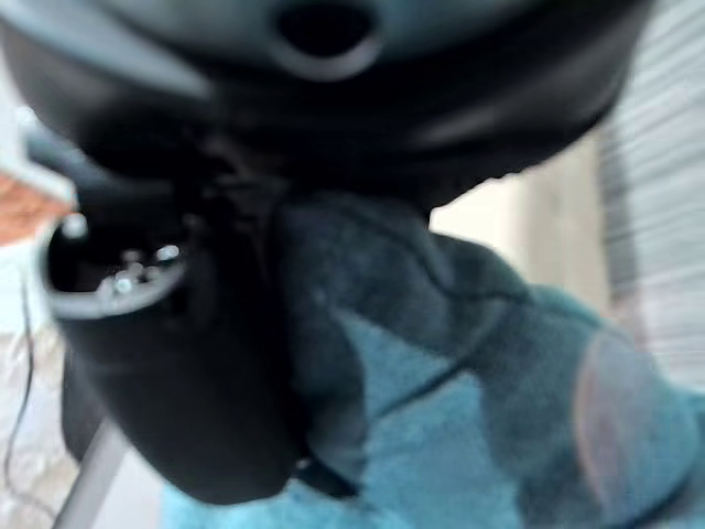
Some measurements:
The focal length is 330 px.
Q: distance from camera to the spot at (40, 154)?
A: 6.2 cm
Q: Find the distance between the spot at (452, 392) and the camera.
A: 7.4 cm
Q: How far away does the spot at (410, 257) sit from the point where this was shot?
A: 7.2 cm
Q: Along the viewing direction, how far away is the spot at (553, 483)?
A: 7.6 cm
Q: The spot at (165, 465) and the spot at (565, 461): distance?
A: 9.4 cm
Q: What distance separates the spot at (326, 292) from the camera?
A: 7.4 cm
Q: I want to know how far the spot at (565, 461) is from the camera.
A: 7.5 cm
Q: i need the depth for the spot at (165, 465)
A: 8.2 cm
